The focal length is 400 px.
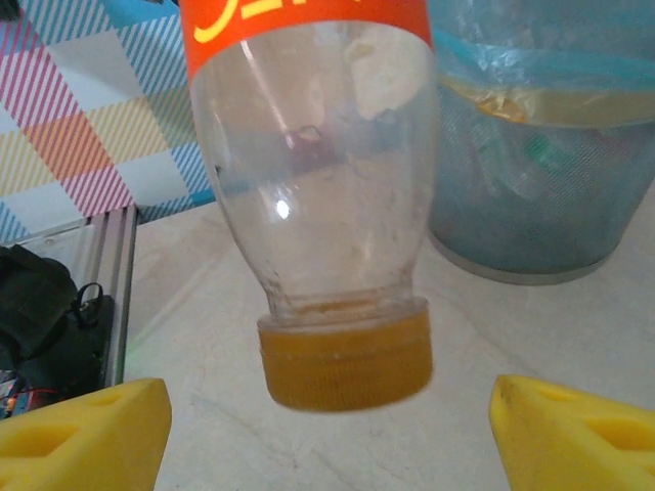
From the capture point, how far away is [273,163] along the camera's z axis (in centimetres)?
7.6

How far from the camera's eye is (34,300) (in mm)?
339

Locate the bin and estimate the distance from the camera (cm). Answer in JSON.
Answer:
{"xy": [542, 184], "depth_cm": 33.1}

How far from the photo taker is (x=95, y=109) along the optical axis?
1.845ft

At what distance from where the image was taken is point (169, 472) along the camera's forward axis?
0.336m

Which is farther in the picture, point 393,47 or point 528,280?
point 528,280

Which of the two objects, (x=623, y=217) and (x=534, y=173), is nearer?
(x=534, y=173)

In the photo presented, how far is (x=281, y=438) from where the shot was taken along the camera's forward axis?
34.1cm

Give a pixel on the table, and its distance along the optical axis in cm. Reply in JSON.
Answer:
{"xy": [205, 307], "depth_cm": 46.9}

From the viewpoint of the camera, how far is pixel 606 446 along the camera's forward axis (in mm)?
60

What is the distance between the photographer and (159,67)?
55.3 cm

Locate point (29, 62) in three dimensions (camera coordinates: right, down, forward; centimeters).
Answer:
(-37.3, -23.4, 50.7)

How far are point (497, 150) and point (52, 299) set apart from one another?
1.331 ft

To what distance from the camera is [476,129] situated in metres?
0.336

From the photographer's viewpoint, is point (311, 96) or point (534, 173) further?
point (534, 173)

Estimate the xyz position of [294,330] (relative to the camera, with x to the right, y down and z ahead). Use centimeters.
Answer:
(-0.6, 1.7, 8.3)

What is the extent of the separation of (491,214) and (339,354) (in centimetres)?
34.1

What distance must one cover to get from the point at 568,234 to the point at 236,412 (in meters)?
0.344

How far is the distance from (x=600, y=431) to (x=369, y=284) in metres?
0.047

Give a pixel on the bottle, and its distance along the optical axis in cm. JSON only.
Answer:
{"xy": [317, 184], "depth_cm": 7.5}
